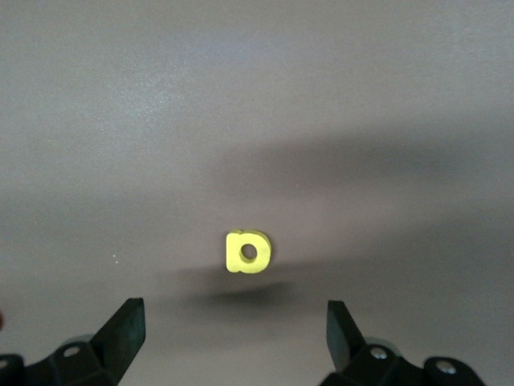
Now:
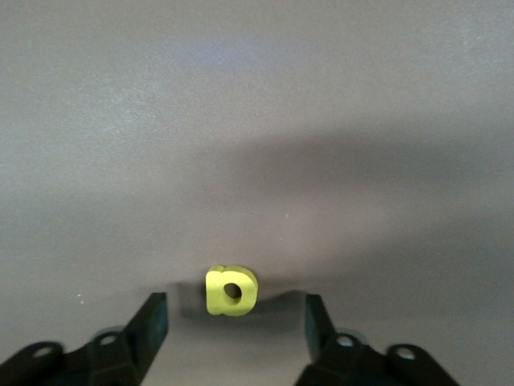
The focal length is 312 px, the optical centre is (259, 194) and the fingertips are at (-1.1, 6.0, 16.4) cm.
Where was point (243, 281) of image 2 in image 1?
[259, 242]
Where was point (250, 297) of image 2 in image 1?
[264, 256]
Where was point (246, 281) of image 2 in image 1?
[261, 242]
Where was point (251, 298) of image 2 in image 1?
[265, 257]
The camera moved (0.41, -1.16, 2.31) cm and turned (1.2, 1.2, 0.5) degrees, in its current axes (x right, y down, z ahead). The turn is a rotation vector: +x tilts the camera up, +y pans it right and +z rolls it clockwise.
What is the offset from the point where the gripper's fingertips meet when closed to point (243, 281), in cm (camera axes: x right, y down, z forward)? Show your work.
Match in image 1: (259, 242)
Lens distortion: small
Corrected for the turn = (259, 242) rotated by (-1.2, -1.2, -0.5) degrees = (253, 249)
Shift in y = 249 - 281 = -32 px
Pixels from centre = 249 - 194 = 55 px
Depth = (focal length * move down - pixels from centre * move ahead) / shift = (312 * (-1.16) - 55 * 2.31) / (-32) = (-361.92 - 127.05) / (-32) = -488.97 / (-32) = 15.3 cm
Right of the camera = (x - centre x) * depth / focal length = (243 - 259) * 15.3 / 312 = -0.8 cm
Down from the camera = (y - centre y) * depth / focal length = (281 - 194) * 15.3 / 312 = 4.3 cm
From the fingertips = (right, down, depth) - fingertips = (-0.8, 4.3, 15.3) - (-1.1, 6.0, 16.4) = (0.3, -1.7, -1.1) cm
Between the fingers? no
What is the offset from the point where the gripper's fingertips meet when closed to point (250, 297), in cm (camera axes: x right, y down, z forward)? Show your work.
Match in image 1: (264, 256)
Lens distortion: small
Corrected for the turn = (264, 256) rotated by (-1.2, -1.2, -0.5) degrees = (258, 263)
Shift in y = 263 - 297 = -34 px
Pixels from centre = 263 - 194 = 69 px
Depth = (focal length * move down - pixels from centre * move ahead) / shift = (312 * (-1.16) - 69 * 2.31) / (-34) = (-361.92 - 159.39) / (-34) = -521.31 / (-34) = 15.3 cm
Right of the camera = (x - centre x) * depth / focal length = (250 - 259) * 15.3 / 312 = -0.4 cm
Down from the camera = (y - centre y) * depth / focal length = (297 - 194) * 15.3 / 312 = 5.1 cm
From the fingertips = (right, down, depth) - fingertips = (-0.4, 5.1, 15.3) - (-1.1, 6.0, 16.4) = (0.7, -0.9, -1.1) cm
Between the fingers? yes
